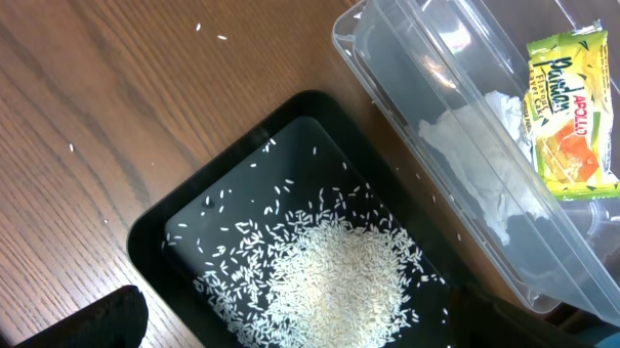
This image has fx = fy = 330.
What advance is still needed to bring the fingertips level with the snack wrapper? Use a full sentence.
Depth-wise, along the approach, the snack wrapper lies in front of the fingers by 187 mm.
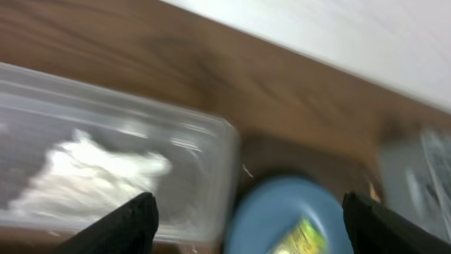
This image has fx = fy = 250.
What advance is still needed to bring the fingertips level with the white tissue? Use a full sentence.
Depth-wise, along the approach, the white tissue lies in front of the fingers by 161 mm.
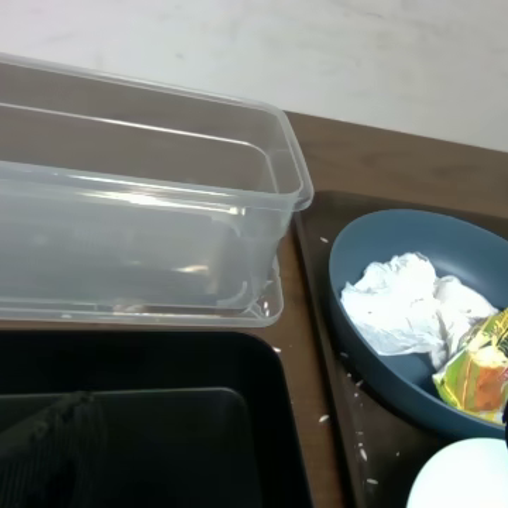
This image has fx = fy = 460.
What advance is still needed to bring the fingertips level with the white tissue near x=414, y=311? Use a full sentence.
Depth-wise, along the approach, the white tissue near x=414, y=311 lies in front of the fingers by 204 mm.
